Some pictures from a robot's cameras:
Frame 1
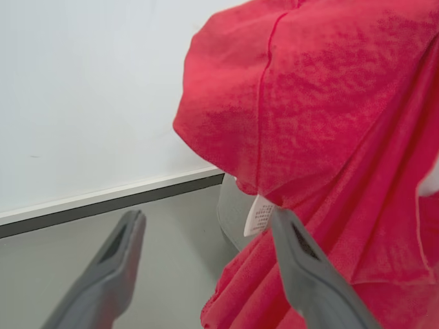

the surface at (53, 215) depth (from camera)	28.4 inches
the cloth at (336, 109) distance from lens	5.5 inches
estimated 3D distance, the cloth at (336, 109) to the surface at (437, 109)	1.5 inches
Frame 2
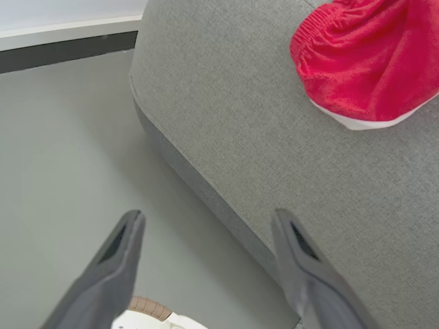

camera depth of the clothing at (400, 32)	9.9 inches
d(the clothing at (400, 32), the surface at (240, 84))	5.5 inches
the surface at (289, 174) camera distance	12.7 inches
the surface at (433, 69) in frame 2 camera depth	8.6 inches
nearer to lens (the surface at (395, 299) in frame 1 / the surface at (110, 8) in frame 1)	The surface at (395, 299) in frame 1
